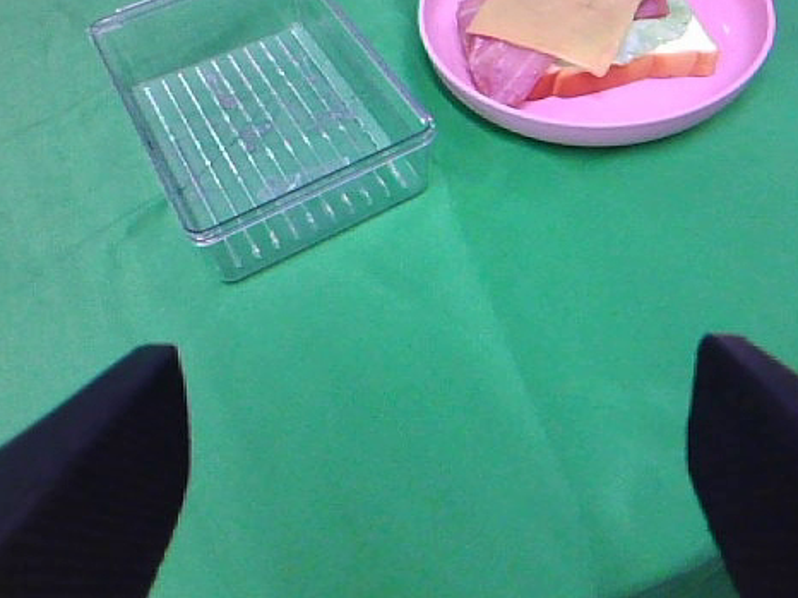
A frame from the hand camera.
What is the forward (approach-axis) distance from the jaw tips to the open-faced sandwich @ (584, 28) in centimetres?
39.4
I need to line up with the open-faced sandwich @ (584, 28). How far sideways in centimetres?
9.4 to the right
